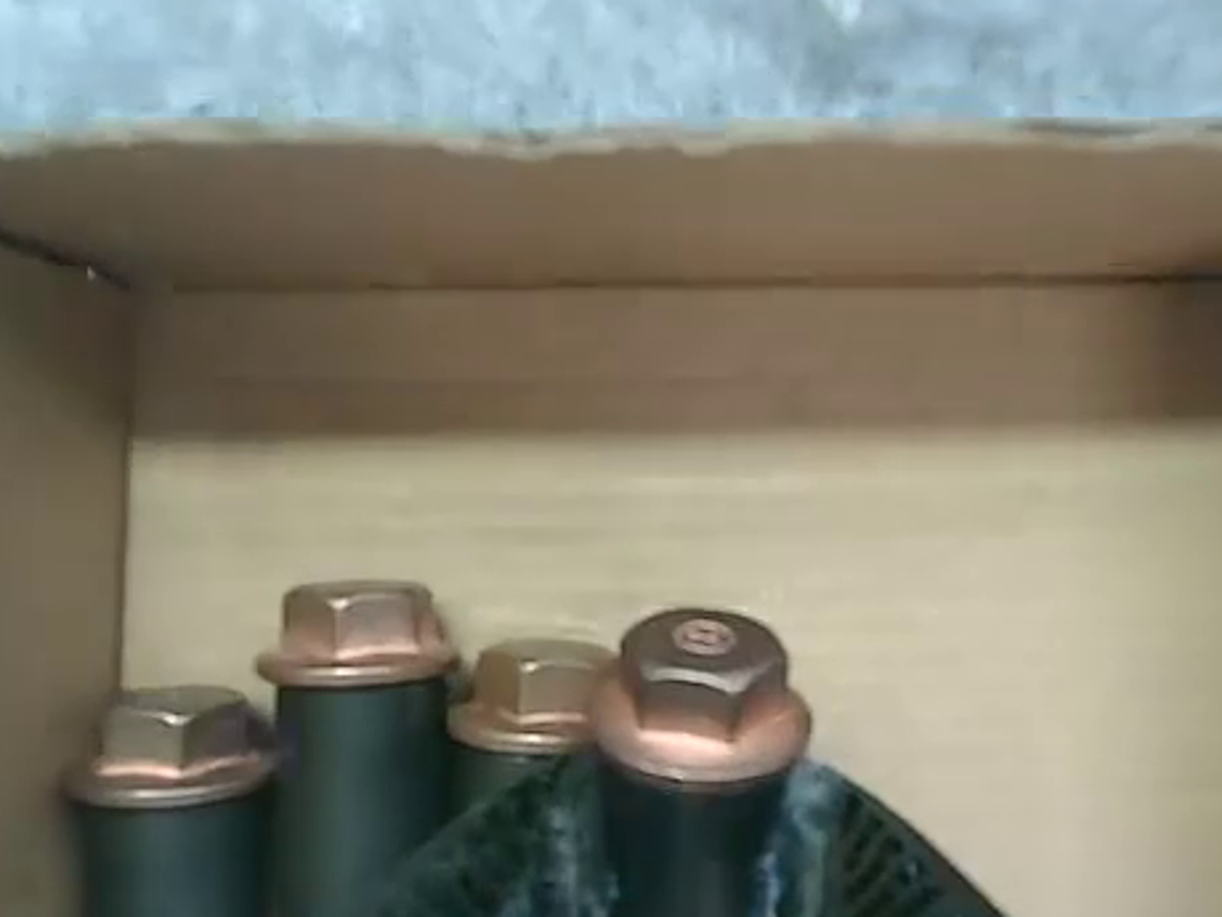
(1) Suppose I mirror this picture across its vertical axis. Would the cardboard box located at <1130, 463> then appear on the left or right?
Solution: Left.
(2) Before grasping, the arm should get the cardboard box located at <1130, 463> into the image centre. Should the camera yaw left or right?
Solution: Right.
